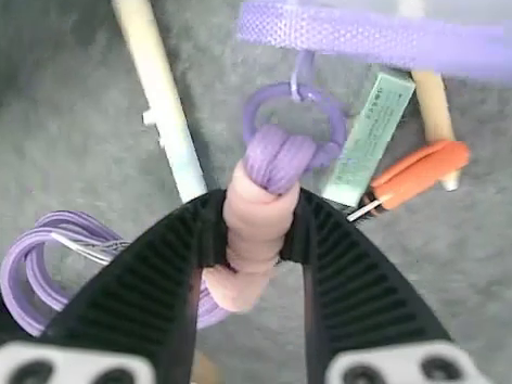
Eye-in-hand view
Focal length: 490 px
grip width for the green eraser at (375, 124)	1.6 cm
the green eraser at (375, 124) measured length	6.0 cm
distance camera to the green eraser at (375, 124)	19.8 cm
